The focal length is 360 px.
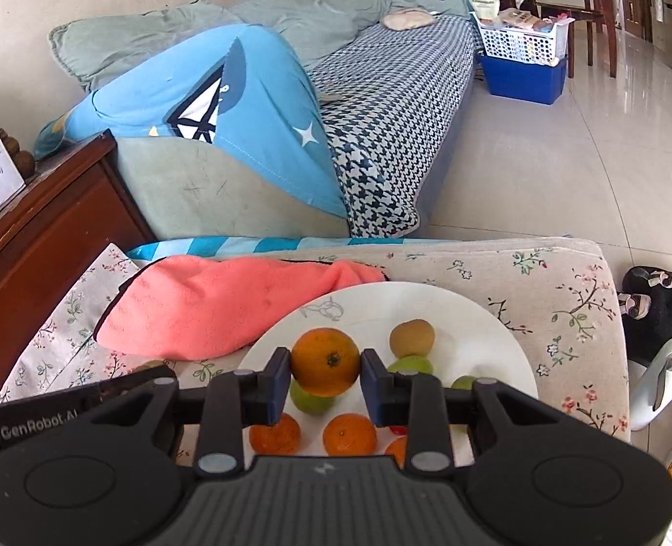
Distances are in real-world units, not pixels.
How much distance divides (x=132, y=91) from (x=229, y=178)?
0.548ft

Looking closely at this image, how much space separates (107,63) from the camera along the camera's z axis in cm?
54.2

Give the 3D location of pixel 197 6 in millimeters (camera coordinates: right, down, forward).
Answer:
(-400, -788, 797)

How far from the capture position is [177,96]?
32.0 cm

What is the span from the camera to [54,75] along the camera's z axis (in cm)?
54.6

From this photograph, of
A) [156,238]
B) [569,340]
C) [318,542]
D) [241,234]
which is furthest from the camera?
[156,238]

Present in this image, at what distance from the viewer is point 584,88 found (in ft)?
4.365

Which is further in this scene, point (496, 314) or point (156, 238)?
point (156, 238)

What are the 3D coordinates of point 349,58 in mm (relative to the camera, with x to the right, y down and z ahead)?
(43, -623, 920)

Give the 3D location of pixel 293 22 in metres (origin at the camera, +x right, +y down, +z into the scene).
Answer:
(-0.128, -0.793, 0.943)

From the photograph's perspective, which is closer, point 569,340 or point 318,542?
point 318,542

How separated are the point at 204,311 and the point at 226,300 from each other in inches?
0.87

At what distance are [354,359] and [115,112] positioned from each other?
0.440 meters

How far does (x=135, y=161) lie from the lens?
0.421 metres

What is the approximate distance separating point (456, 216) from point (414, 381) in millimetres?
827

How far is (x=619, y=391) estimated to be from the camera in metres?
0.179

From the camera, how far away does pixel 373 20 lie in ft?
4.269

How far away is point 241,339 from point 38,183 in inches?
12.90

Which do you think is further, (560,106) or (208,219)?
(560,106)

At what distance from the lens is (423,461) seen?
58 millimetres

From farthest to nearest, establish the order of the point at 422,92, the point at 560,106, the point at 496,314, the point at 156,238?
the point at 560,106, the point at 422,92, the point at 156,238, the point at 496,314

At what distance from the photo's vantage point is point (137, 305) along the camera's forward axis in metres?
0.326

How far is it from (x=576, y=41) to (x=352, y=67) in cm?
223.2
